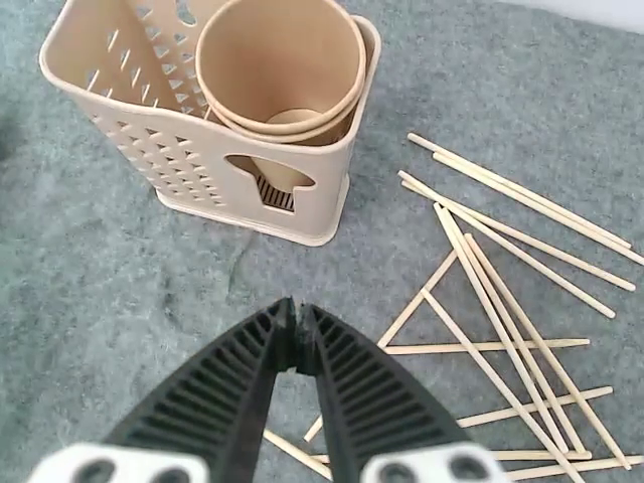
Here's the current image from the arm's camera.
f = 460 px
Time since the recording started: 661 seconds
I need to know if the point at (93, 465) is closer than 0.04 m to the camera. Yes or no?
no

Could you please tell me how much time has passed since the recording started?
661 seconds have passed since the recording started.

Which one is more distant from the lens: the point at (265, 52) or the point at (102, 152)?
the point at (102, 152)

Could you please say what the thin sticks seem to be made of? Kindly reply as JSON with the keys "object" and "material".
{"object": "thin sticks", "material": "wood"}

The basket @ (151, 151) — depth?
0.261 m

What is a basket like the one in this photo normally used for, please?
Holding and storing small items.

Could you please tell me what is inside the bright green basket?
The basket is beige; it holds cups.

